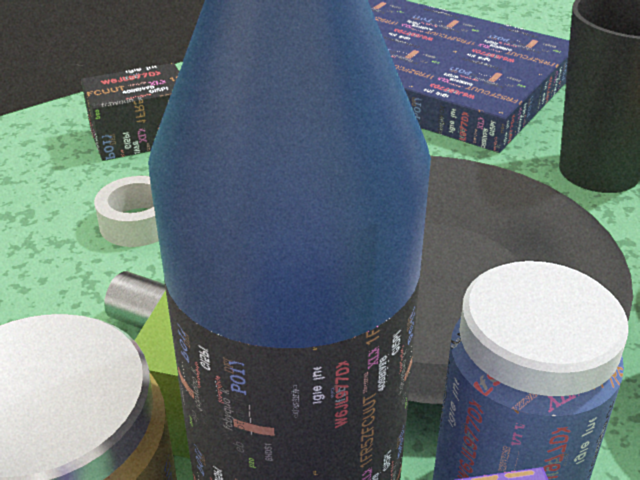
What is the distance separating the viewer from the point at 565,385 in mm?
271

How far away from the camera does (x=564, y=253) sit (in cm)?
47.2

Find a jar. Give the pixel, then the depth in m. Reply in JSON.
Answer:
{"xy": [530, 374], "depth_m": 0.270}

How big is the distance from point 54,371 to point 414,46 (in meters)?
0.45

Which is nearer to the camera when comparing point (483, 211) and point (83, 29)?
point (483, 211)

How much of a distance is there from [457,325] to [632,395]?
0.15 m

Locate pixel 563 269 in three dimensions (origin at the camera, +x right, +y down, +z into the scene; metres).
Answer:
(0.088, 0.011, 0.305)

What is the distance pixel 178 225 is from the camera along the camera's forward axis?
0.689 ft

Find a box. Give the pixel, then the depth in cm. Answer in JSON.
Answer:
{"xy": [128, 108], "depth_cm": 55.6}

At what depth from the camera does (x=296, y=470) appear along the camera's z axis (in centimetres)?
25.1

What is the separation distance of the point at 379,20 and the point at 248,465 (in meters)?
0.51

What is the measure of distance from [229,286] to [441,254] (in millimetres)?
290

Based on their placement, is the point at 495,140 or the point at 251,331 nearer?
the point at 251,331

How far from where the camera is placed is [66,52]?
2.601 feet

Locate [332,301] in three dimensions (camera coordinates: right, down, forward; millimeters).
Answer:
(3, 16, 212)

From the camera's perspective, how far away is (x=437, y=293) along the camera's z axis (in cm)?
45.8

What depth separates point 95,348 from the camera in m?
0.29

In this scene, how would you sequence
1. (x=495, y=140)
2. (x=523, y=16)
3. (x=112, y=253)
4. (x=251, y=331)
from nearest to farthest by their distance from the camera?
1. (x=251, y=331)
2. (x=112, y=253)
3. (x=495, y=140)
4. (x=523, y=16)

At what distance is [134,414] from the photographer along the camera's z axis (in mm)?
269
